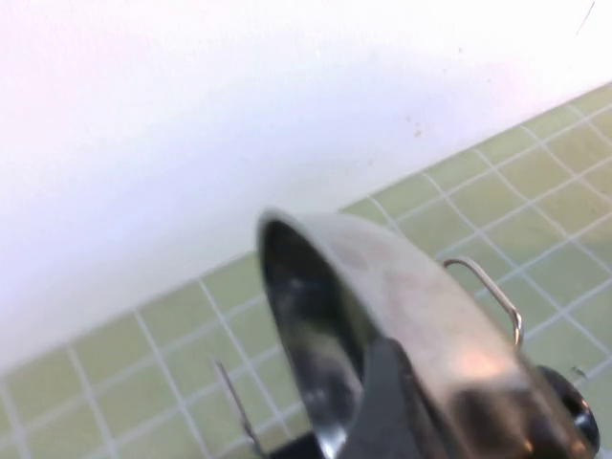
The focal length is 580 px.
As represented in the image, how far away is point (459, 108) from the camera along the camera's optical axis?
466mm

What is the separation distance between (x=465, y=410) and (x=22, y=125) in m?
0.266

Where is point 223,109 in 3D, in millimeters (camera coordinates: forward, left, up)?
(355, 48, 79)

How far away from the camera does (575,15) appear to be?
440 mm

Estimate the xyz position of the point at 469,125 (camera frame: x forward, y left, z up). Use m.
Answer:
(0.490, -0.142, 0.095)

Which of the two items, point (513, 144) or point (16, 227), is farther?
point (513, 144)

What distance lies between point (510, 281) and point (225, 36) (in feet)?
0.886

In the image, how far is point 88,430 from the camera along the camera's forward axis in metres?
0.405

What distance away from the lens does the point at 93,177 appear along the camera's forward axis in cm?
34.9

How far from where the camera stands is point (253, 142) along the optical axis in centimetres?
38.7

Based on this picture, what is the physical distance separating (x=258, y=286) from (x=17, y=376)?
0.633 ft

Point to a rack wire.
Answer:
(492, 288)

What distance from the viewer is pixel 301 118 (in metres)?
0.391

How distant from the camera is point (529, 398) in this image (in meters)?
0.142

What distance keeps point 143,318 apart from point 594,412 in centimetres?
32.5

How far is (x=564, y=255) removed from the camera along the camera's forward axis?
17.43 inches
